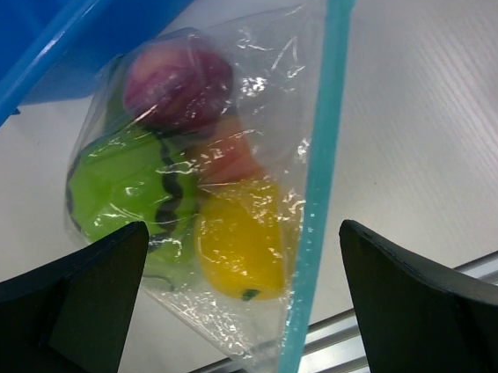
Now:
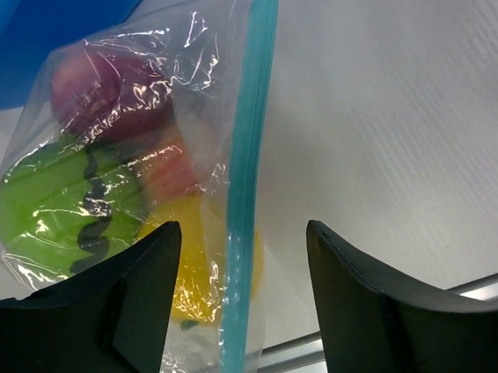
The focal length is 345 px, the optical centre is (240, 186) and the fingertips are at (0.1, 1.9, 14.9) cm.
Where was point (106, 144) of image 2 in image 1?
[179, 131]
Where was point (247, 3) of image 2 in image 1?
[322, 16]
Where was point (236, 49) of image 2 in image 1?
[314, 52]
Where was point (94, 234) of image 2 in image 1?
[170, 210]
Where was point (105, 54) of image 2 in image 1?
[192, 50]
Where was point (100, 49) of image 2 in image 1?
[188, 45]
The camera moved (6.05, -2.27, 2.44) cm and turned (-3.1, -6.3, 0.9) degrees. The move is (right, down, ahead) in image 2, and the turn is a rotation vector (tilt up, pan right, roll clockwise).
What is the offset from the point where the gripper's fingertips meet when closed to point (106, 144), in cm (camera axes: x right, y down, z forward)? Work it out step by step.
Same point in image 1: (179, 131)
Lens distortion: small
With the camera's turn undone = (179, 131) rotated by (3.1, 6.3, -0.9) degrees = (216, 113)
Parallax in x = 216 − 106 = 110 px
Pixels from centre = 216 − 240 = -24 px
Depth = (focal length × move right − pixels from centre × move ahead) / parallax = (345 × 6.05 − (-24) × 2.44) / 110 = (2087.25 − (-58.56)) / 110 = 2145.81 / 110 = 19.5 cm
Right of the camera = (x − centre x) × depth / focal length = (106 − 240) × 19.5 / 345 = -7.6 cm
Down from the camera = (y − centre y) × depth / focal length = (144 − 186) × 19.5 / 345 = -2.4 cm
From the fingertips = (right, down, depth) − fingertips = (-7.6, -2.4, 19.5) − (0.1, 1.9, 14.9) = (-7.7, -4.3, 4.6) cm
Is that point where the fingertips would close? no
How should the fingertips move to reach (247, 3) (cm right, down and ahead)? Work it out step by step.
Same point in image 1: (322, 16)
Lens distortion: small
With the camera's turn undone = (322, 16) rotated by (3.1, 6.3, -0.9) degrees = (363, -16)
Parallax in x = 363 − 247 = 116 px
Pixels from centre = 363 − 240 = 123 px
Depth = (focal length × move right − pixels from centre × move ahead) / parallax = (345 × 6.05 − 123 × 2.44) / 116 = (2087.25 − 300.12) / 116 = 1787.13 / 116 = 15.4 cm
Right of the camera = (x − centre x) × depth / focal length = (247 − 240) × 15.4 / 345 = 0.3 cm
Down from the camera = (y − centre y) × depth / focal length = (3 − 186) × 15.4 / 345 = -8.2 cm
From the fingertips = (right, down, depth) − fingertips = (0.3, -8.2, 15.4) − (0.1, 1.9, 14.9) = (0.2, -10.1, 0.5) cm
Is that point where the fingertips would close? no
